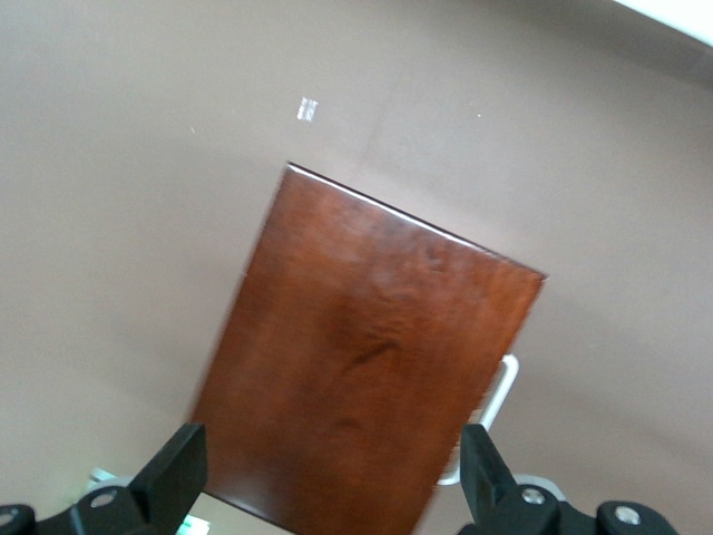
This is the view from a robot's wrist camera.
- Pixel (232, 120) — depth (mm)? Leave out the unit.
= 596
- Pixel (447, 60) — depth (mm)? Leave out the unit.
= 564
- Pixel (604, 361) — depth (mm)? Leave out the unit.
= 602
